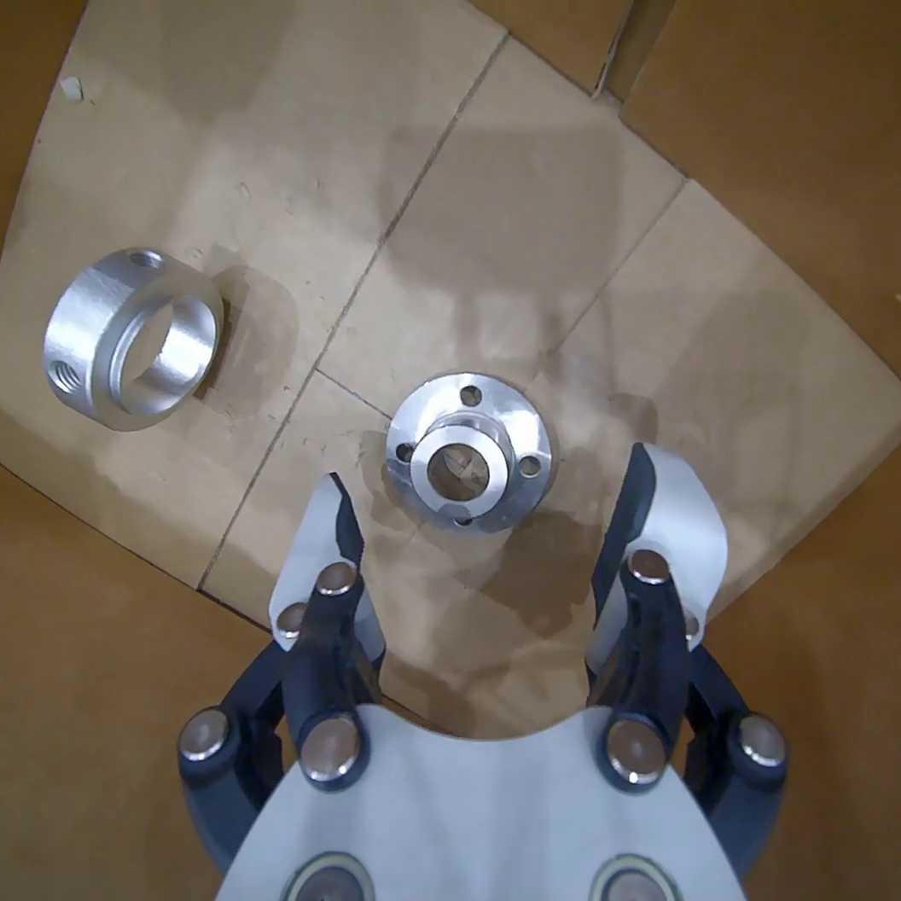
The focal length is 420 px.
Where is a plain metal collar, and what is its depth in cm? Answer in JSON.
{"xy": [134, 336], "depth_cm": 9.6}
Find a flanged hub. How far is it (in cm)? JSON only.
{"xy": [471, 461], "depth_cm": 14.8}
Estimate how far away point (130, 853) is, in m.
0.099
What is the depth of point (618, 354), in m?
0.134
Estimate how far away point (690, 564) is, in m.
0.085
